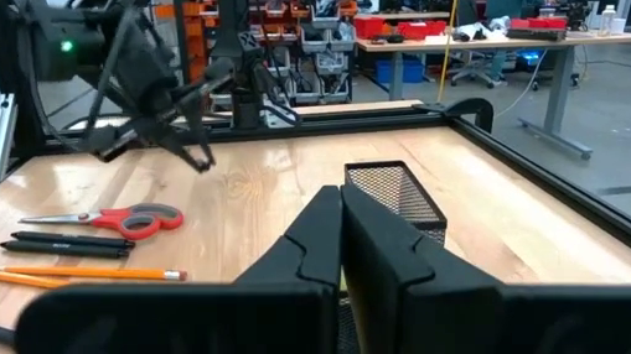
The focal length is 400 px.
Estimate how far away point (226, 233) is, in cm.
43.3
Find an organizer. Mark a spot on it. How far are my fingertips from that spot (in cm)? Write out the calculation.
Where the fingertips would meet: pixel (336, 201), depth ~ 10.9 cm
Organizer: pixel (386, 180), depth ~ 34.3 cm
Ahead = object depth - fingertip depth = 34.3 - 10.9 = 23.4 cm
Right of the fingertips ~ 6.5 cm
Down from the fingertips ~ 2.1 cm
Distance = sqrt(ahead**2 + right**2 + down**2) = sqrt(23.4**2 + 6.5**2 + 2.1**2) = 24.4 cm
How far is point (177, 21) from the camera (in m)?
2.435
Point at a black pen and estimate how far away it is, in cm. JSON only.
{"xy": [19, 246], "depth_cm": 40.9}
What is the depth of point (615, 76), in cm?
446.0
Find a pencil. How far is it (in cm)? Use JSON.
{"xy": [135, 274], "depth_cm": 36.9}
